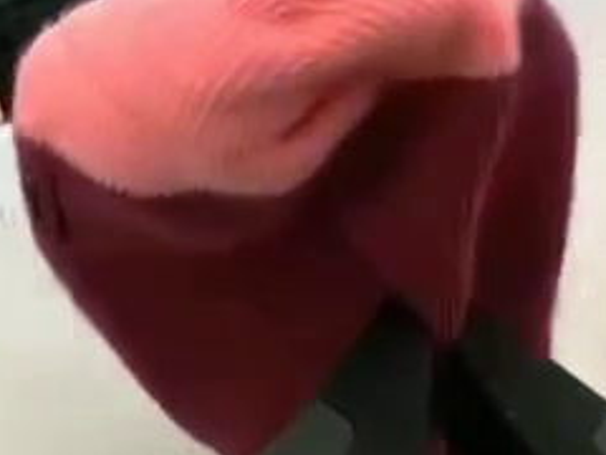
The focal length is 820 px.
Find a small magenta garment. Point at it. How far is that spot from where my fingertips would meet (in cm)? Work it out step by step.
Where the fingertips would meet: at (440, 331), depth ~ 10.9 cm
Small magenta garment: at (296, 102), depth ~ 8.7 cm
Forward = object depth - fingertip depth = 8.7 - 10.9 = -2.2 cm
Right of the fingertips ~ -1.7 cm
Down from the fingertips ~ -2.8 cm
Distance = sqrt(forward**2 + right**2 + down**2) = sqrt((-2.2)**2 + (-1.7)**2 + (-2.8)**2) = 3.9 cm
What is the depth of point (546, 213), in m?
0.106
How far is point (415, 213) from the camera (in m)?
0.095
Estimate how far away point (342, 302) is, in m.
0.104
